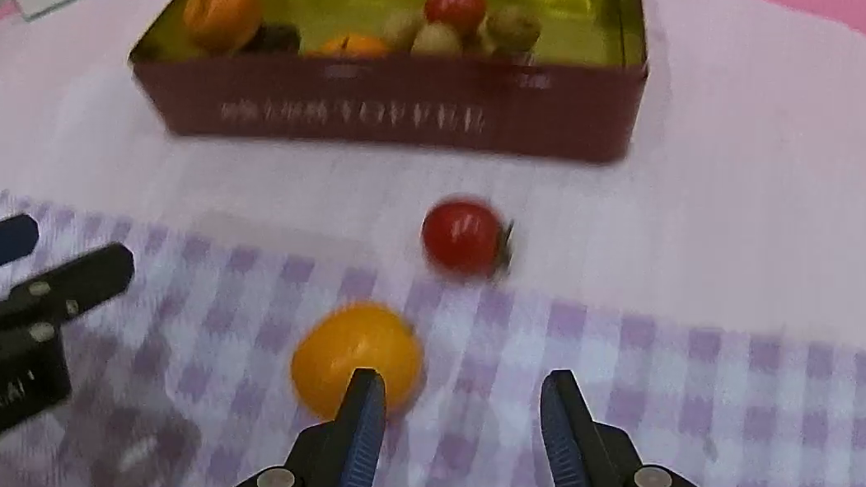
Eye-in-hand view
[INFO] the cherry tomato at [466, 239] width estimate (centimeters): 2.9
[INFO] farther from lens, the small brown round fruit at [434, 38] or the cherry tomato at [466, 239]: small brown round fruit
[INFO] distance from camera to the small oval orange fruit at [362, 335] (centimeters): 14.2
